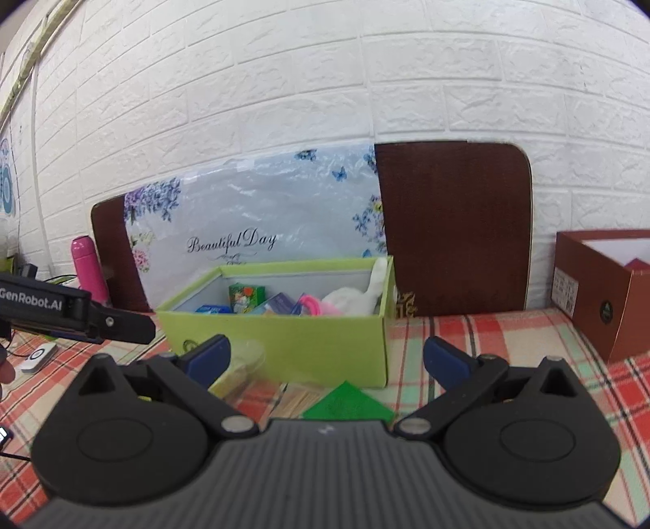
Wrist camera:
Of the surface at (426, 115) and the surface at (332, 438), the more remote from the camera is the surface at (426, 115).
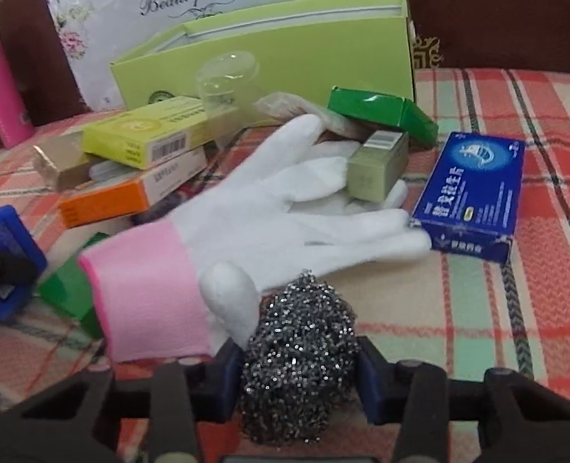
Of the surface at (444, 412) and the surface at (460, 190), the more remote from the camera is the surface at (460, 190).
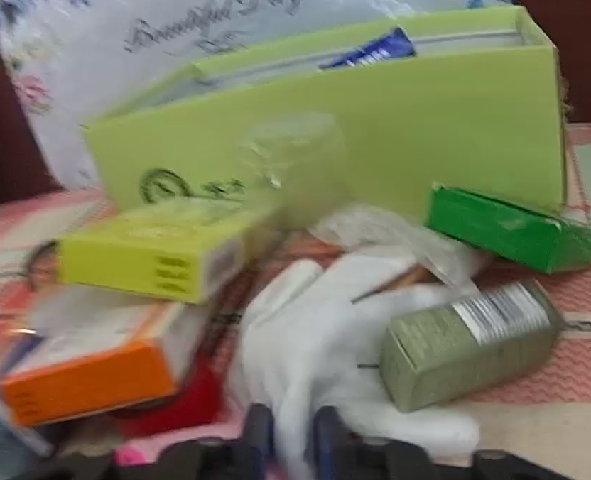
Of the surface at (261, 52) and the surface at (582, 422), the more remote from the camera is the surface at (261, 52).
